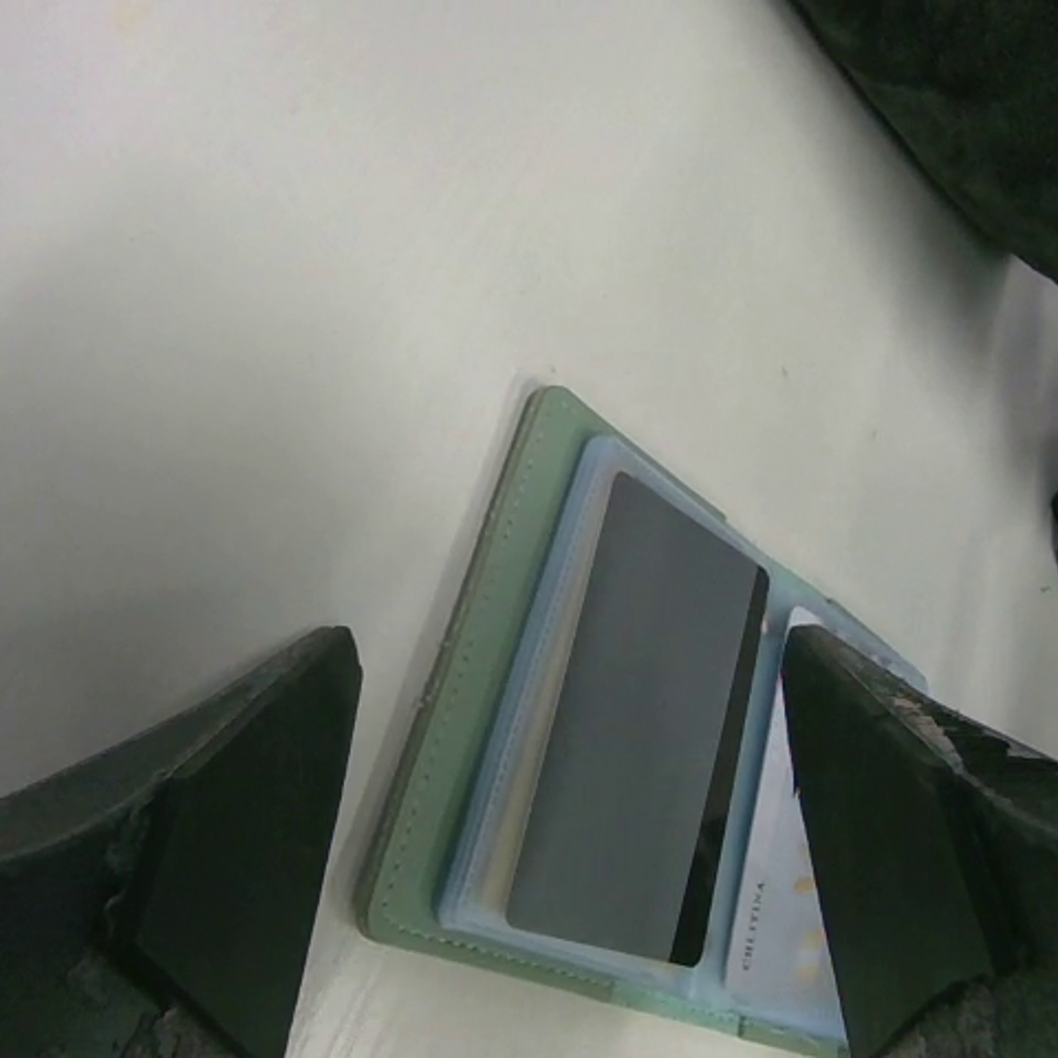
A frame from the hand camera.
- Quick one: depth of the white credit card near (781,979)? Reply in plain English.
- It's about 206 mm away.
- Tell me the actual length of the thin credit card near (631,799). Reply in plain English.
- Roughly 85 mm at its longest.
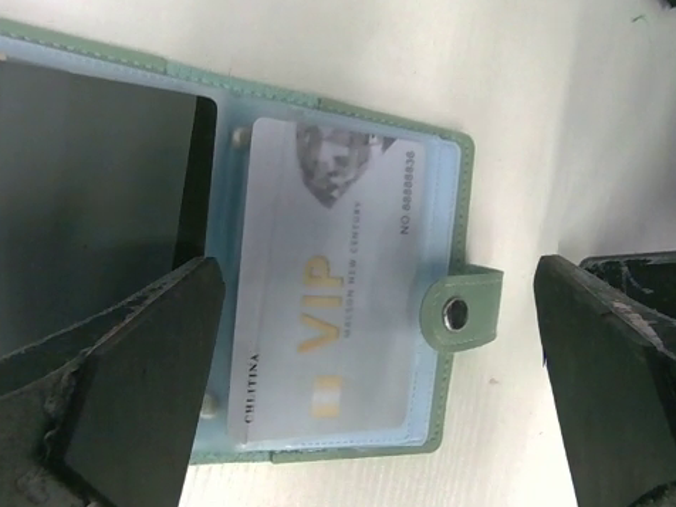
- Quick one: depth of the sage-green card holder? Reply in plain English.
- It's about 143 mm away.
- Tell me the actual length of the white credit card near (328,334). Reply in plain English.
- Roughly 87 mm at its longest.
